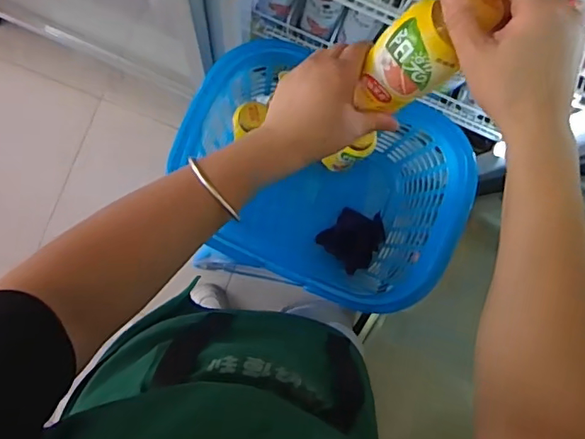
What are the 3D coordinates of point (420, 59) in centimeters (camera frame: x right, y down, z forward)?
(10.0, -12.6, 41.1)

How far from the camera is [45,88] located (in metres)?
1.46

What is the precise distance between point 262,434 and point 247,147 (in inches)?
8.39

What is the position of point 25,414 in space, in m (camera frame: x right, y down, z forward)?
(-0.163, 0.119, 0.321)

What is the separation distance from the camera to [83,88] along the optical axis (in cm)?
144.0

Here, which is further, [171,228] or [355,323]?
[355,323]

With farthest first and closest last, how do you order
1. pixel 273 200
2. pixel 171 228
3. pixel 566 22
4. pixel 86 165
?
pixel 86 165 > pixel 273 200 > pixel 171 228 > pixel 566 22

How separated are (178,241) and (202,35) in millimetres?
545

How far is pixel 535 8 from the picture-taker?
1.122ft

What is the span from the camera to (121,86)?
1431mm

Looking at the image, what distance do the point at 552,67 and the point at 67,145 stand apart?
55.32 inches

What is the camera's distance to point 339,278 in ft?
3.22

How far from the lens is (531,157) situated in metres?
0.35

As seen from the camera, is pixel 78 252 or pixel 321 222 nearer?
pixel 78 252

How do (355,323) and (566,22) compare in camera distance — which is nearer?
(566,22)

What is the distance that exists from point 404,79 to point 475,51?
8.3cm

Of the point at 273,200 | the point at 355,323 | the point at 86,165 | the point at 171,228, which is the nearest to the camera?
the point at 171,228

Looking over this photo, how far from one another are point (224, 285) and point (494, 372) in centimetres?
112.6

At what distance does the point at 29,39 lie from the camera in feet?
4.68

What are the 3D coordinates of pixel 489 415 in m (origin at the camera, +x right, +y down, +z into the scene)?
(0.142, 0.141, 0.379)

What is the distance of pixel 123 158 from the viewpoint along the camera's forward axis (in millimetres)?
1459

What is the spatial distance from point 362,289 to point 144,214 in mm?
643

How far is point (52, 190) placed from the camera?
1495 mm
